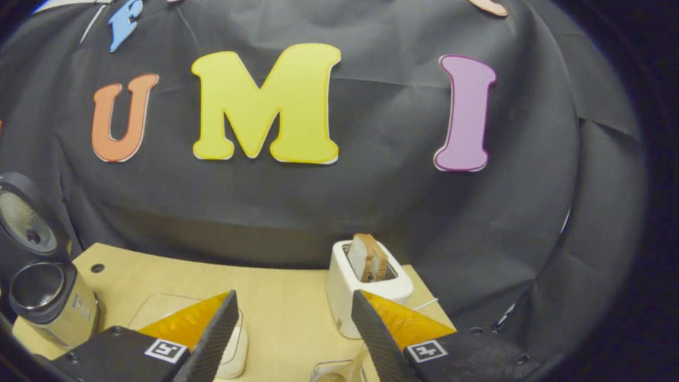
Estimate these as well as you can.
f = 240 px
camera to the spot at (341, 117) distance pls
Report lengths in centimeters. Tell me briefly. Relative to the camera, the spot at (341, 117) sits at a depth of 45.3 centimeters.
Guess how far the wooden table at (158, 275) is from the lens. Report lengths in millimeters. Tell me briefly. Looking through the camera, the wooden table at (158, 275) is about 482 millimeters away.
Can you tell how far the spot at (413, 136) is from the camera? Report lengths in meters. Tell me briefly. The distance from the camera to the spot at (413, 136) is 0.454 meters.
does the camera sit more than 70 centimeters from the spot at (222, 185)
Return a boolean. false
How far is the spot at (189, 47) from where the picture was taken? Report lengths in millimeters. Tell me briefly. From where the picture was taken, the spot at (189, 47) is about 409 millimeters away.
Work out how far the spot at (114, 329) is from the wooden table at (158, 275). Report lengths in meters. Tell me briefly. distance from the spot at (114, 329) to the wooden table at (158, 275) is roughly 0.630 meters
